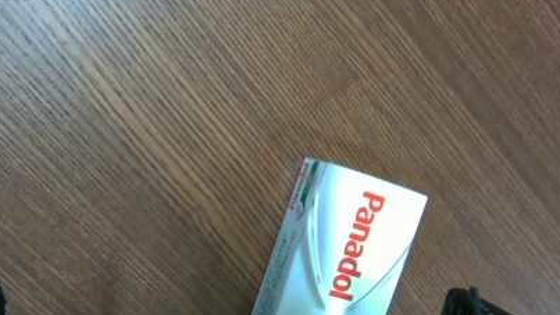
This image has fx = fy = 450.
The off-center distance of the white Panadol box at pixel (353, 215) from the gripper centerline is 5.4 centimetres right.
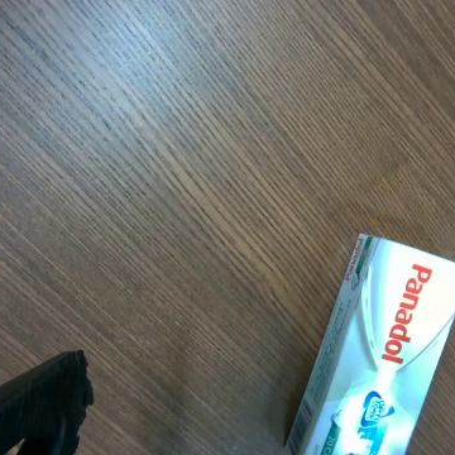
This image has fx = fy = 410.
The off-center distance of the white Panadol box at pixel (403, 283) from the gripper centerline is 5.4 centimetres right.
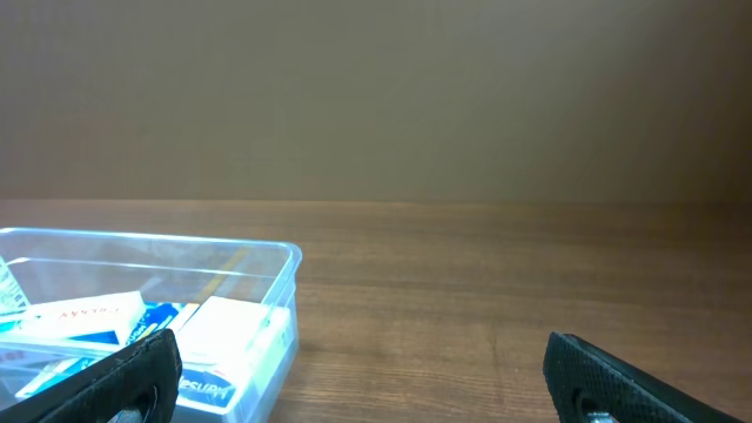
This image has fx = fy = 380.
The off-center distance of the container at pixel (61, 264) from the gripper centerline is 31.1 centimetres left.
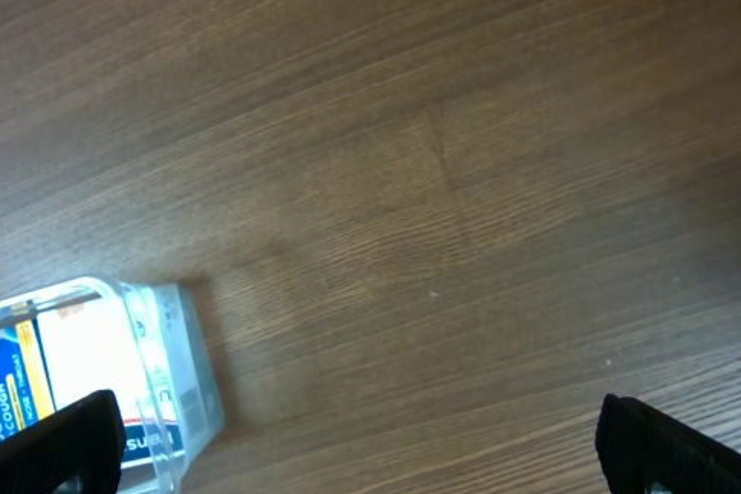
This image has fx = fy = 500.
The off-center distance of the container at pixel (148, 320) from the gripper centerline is 14.1 centimetres left.
